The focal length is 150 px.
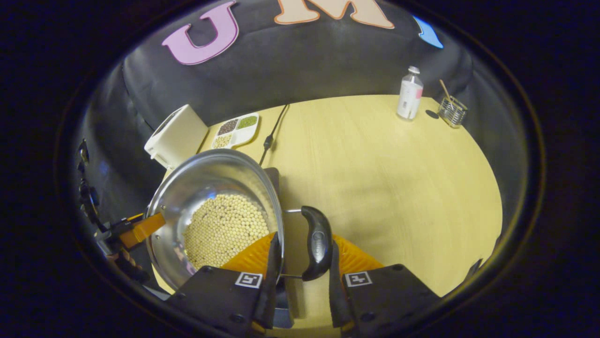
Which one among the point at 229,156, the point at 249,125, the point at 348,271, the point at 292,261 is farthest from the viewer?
the point at 249,125

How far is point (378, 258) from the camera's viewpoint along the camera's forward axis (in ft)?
0.581

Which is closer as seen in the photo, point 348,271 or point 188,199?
point 348,271

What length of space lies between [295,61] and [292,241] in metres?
0.498

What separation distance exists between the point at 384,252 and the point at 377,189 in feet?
0.424

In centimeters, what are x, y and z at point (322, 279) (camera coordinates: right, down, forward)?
(3.3, 18.7, 17.5)

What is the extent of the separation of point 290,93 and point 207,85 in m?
0.279

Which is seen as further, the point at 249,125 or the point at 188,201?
the point at 249,125

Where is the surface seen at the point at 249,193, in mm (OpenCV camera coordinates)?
(-73, 33, 205)

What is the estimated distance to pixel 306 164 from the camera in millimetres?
315

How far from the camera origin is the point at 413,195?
0.733 feet

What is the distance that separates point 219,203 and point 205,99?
1.361 feet

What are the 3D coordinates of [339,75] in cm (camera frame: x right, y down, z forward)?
(12.1, -34.6, 37.1)

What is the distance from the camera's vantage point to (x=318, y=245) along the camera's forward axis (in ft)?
0.331

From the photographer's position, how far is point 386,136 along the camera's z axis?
0.316m

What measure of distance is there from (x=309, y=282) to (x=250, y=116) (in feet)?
1.690

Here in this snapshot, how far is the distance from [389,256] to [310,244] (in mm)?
174

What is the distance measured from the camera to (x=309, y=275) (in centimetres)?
9.0

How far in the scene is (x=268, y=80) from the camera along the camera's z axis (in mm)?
378

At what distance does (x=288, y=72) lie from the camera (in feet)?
1.168

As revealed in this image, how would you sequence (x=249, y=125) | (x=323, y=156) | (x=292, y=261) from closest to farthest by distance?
(x=292, y=261) < (x=323, y=156) < (x=249, y=125)

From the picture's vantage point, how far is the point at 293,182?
29.6 cm
